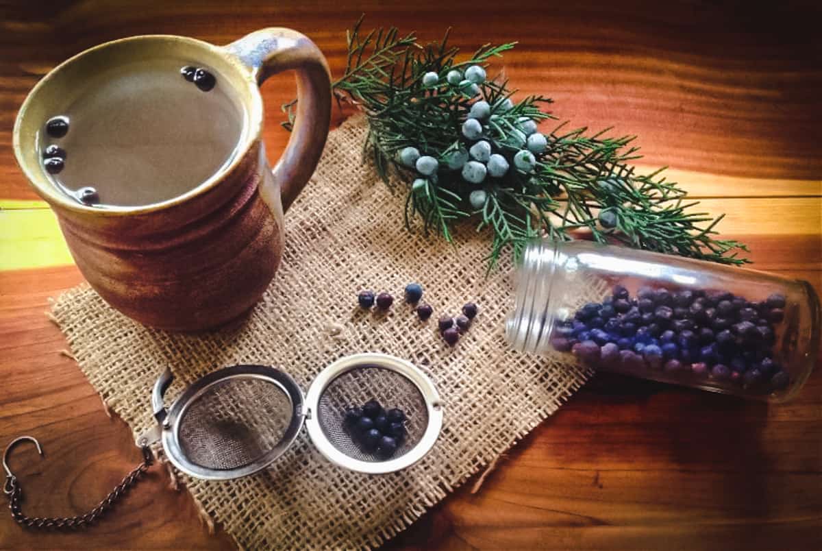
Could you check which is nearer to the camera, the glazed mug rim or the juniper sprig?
The glazed mug rim
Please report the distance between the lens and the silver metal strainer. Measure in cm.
40.7 centimeters
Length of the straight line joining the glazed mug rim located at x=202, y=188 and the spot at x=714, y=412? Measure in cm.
20.7 centimeters
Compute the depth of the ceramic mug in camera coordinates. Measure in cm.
36.2 centimeters
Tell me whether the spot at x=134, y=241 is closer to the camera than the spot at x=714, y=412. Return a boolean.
True
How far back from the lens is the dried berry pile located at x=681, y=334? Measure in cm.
40.9 centimeters
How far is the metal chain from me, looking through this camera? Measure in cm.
39.2 centimeters
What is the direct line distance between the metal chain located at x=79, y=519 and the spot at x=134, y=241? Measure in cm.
10.7 centimeters
